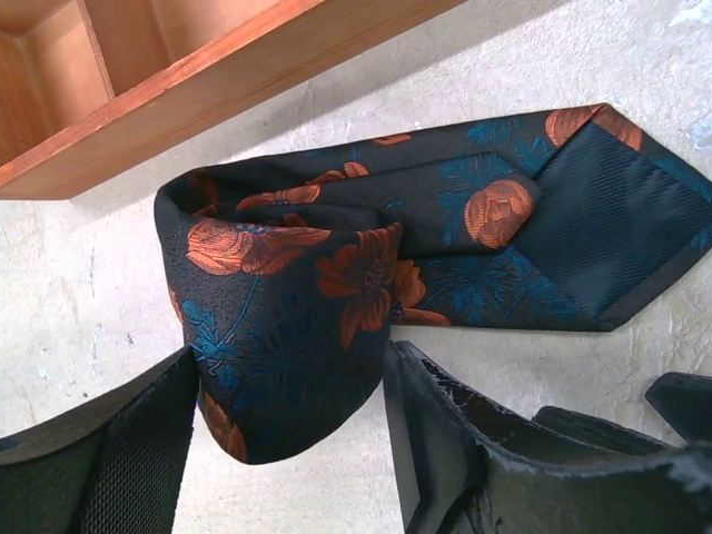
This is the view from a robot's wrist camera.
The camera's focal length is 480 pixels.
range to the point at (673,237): 0.16 m
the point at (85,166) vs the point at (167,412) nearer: The point at (167,412)
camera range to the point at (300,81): 0.20 m
